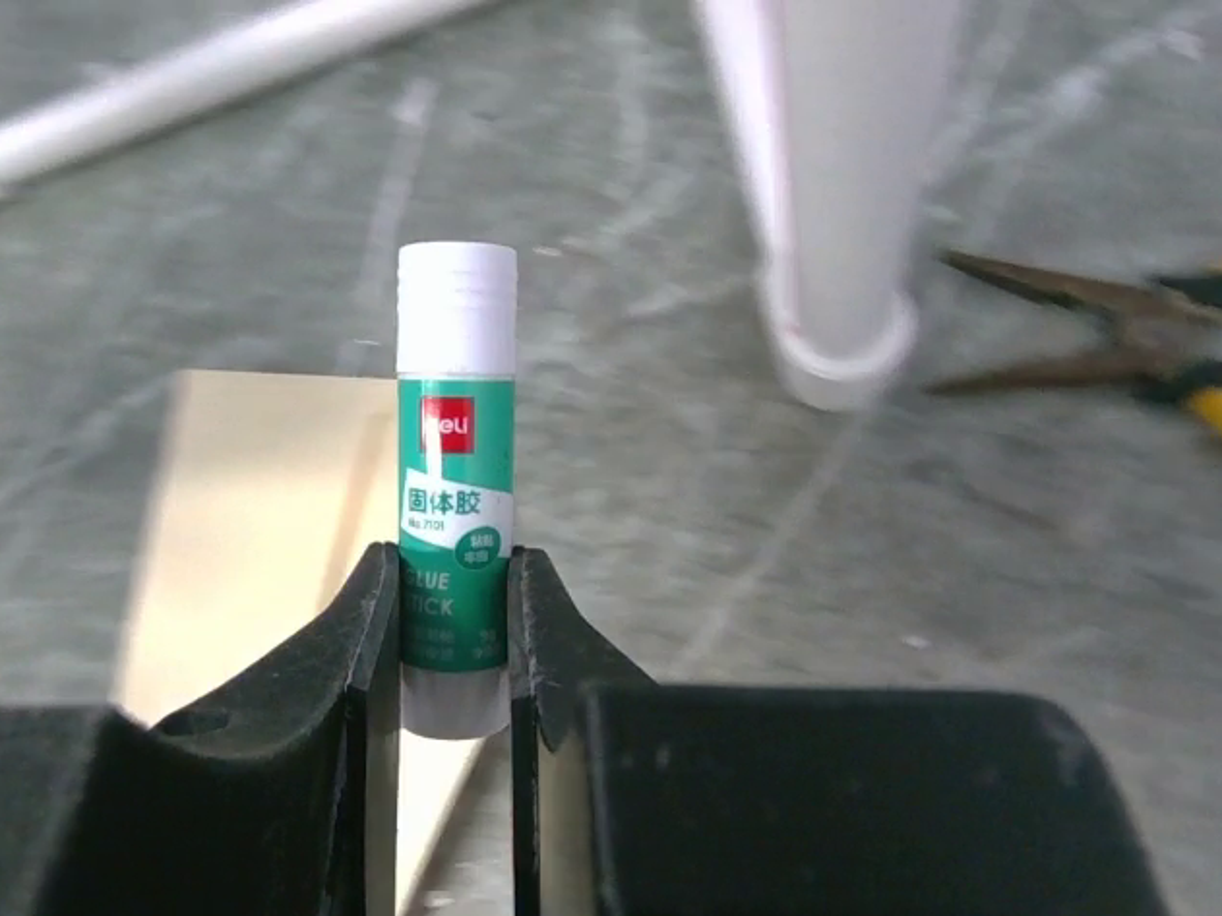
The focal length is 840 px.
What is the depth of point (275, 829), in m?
0.05
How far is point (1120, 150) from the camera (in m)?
0.26
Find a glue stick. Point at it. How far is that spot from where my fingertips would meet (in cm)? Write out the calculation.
Where the fingertips would meet: at (468, 566), depth ~ 14.9 cm
Glue stick: at (454, 305), depth ~ 13.1 cm
Ahead = object depth - fingertip depth = 13.1 - 14.9 = -1.8 cm
Right of the fingertips ~ -0.2 cm
Down from the fingertips ~ -4.3 cm
Total distance = sqrt(ahead**2 + right**2 + down**2) = sqrt((-1.8)**2 + (-0.2)**2 + (-4.3)**2) = 4.7 cm
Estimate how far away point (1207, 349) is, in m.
0.24
